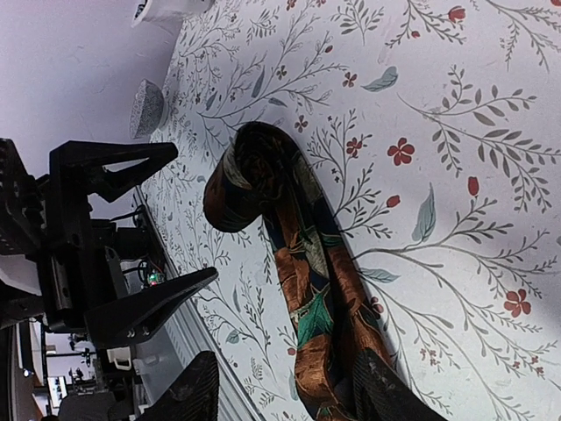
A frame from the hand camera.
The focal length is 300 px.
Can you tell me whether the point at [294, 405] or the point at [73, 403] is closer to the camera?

The point at [294, 405].

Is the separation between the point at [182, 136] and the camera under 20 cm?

No.

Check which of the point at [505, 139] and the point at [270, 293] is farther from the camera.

The point at [270, 293].

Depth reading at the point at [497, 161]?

11.9 cm.

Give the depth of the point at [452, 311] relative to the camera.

13.3 cm.

